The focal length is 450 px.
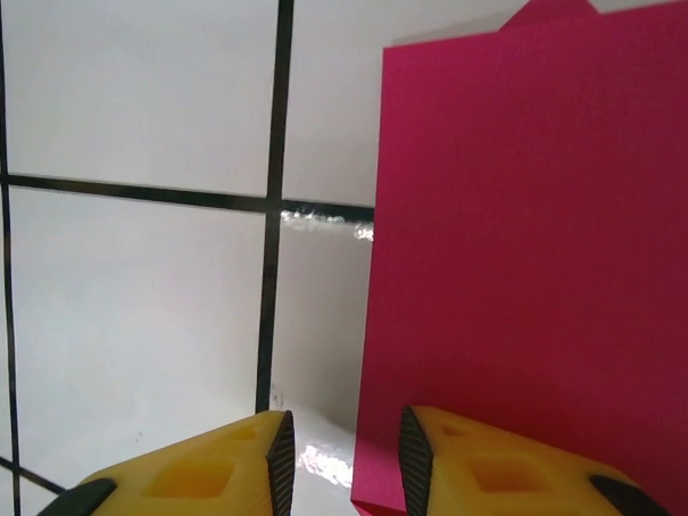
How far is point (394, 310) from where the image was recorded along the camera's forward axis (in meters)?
0.089

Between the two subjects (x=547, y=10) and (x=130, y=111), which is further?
(x=130, y=111)

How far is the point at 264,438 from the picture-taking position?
0.075 meters

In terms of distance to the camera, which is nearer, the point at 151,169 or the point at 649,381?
the point at 649,381

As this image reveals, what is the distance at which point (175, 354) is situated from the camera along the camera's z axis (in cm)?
11.7

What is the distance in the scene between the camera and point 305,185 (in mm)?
97

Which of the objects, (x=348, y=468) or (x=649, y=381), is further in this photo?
(x=348, y=468)

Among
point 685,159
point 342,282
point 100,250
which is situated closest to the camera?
point 685,159

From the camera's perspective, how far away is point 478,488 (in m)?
0.061

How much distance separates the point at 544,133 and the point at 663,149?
1.7 cm

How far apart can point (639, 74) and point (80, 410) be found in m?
0.161

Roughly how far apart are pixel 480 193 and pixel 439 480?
0.152 feet

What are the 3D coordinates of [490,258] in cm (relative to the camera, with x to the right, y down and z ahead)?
(2.6, 0.0, 7.9)

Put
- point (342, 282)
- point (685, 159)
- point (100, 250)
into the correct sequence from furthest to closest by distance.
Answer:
point (100, 250) > point (342, 282) > point (685, 159)

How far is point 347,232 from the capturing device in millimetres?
94

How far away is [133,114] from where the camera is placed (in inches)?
4.50

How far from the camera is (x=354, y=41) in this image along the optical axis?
8.9cm

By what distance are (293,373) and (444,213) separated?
0.050m

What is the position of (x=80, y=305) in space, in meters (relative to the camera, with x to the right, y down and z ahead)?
(-0.078, 0.014, 0.130)

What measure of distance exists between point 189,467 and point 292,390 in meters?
0.036

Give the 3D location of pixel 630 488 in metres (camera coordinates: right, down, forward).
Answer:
(0.039, 0.031, 0.060)

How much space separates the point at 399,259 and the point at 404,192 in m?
0.013

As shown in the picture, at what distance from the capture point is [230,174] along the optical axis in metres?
0.104
